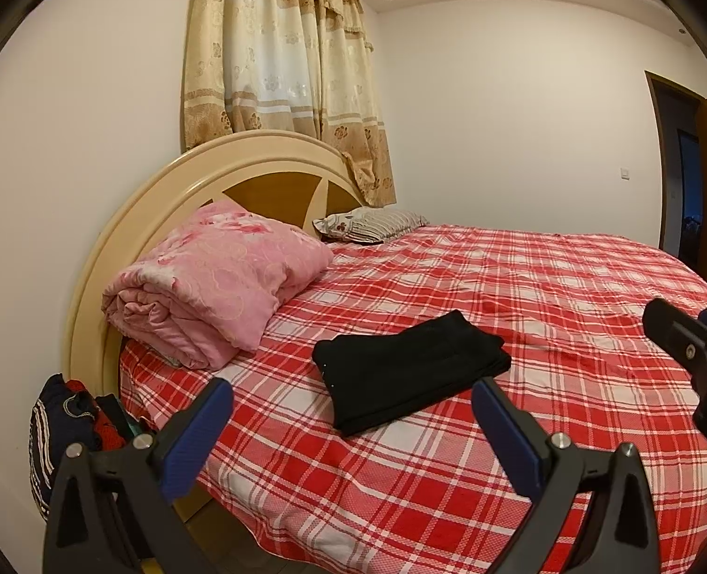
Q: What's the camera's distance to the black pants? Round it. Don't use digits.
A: Fifteen inches.
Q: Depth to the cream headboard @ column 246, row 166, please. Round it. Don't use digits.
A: Thirty-six inches.
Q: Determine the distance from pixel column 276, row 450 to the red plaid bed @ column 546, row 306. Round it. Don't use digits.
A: Twenty-four inches.
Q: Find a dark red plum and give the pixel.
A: Can't see any dark red plum.
